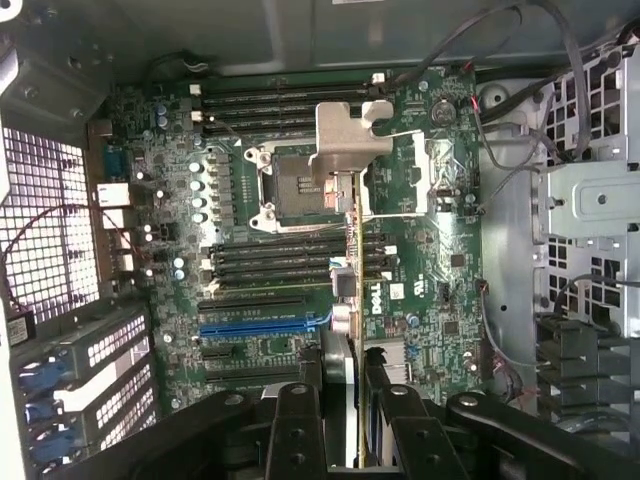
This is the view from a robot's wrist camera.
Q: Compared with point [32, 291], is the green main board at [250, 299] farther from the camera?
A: yes
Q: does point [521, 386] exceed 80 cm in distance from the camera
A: no
